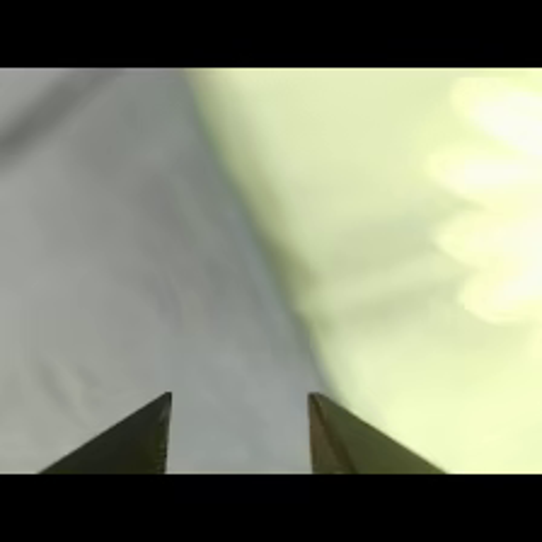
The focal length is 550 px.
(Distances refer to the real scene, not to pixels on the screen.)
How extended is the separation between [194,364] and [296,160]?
10.6cm

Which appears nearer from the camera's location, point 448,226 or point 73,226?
point 448,226

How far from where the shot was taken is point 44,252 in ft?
0.922

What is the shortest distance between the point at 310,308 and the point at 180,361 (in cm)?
7.6

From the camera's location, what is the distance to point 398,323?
0.193 m

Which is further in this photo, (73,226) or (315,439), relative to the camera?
(73,226)

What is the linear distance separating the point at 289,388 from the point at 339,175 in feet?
0.295

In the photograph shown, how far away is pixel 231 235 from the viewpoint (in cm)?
21.6

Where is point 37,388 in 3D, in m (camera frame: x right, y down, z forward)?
(-0.116, 0.051, 0.326)

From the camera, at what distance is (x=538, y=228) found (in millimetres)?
157

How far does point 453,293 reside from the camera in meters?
0.179

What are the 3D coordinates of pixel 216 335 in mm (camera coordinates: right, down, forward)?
(-8, 15, 239)

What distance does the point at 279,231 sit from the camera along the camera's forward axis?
0.670ft

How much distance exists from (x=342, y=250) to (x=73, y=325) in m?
0.156

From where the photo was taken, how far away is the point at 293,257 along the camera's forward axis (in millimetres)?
205

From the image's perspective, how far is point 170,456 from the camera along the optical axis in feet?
0.941

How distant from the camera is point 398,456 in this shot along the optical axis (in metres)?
0.142

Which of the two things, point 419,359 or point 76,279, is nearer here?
point 419,359

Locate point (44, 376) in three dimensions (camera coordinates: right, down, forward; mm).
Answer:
(-109, 43, 318)

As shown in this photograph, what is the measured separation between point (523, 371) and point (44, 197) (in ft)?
0.711

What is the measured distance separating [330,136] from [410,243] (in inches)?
1.71
